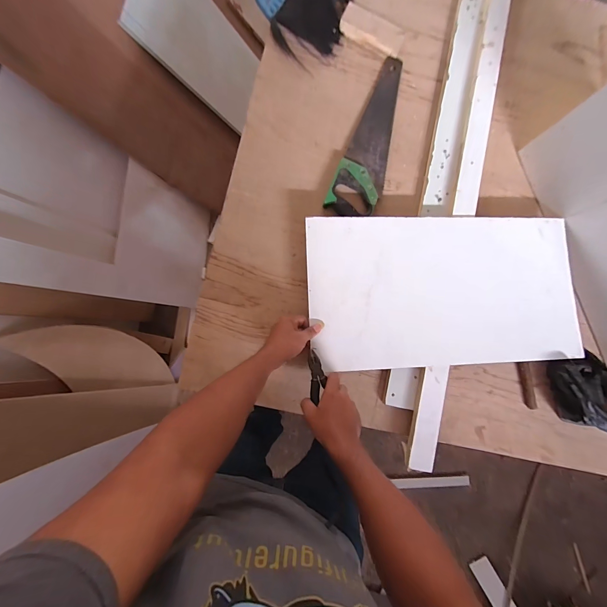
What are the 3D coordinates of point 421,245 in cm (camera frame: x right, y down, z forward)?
(26.0, -12.8, 66.9)

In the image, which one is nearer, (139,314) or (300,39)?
(300,39)

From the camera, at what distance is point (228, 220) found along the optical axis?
0.66m

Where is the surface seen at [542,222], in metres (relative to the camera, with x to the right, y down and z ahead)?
(0.548, -0.184, 0.692)

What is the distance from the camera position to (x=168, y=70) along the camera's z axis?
103.1 centimetres

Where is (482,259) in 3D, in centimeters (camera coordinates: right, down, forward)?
(40.3, -10.0, 68.1)

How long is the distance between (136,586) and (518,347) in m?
0.75

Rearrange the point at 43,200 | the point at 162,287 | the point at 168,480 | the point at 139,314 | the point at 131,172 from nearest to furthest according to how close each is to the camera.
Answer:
1. the point at 168,480
2. the point at 43,200
3. the point at 131,172
4. the point at 162,287
5. the point at 139,314

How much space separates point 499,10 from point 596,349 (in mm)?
839

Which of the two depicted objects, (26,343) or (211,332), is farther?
(26,343)

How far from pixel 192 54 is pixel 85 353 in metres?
1.12

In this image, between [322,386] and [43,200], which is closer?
[322,386]

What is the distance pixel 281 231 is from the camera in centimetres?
67.4

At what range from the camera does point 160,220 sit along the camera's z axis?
108.5cm

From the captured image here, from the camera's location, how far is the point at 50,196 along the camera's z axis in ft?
2.71

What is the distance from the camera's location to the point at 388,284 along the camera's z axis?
2.154ft

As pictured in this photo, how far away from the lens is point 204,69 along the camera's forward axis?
114.7 cm

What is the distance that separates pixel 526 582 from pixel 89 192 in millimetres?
2203

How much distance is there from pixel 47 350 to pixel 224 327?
2.221 ft

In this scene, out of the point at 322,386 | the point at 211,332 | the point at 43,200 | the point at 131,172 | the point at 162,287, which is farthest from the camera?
the point at 162,287

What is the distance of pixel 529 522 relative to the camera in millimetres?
1304

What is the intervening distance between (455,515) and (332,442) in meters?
1.27

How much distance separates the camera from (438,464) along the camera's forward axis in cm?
136.9
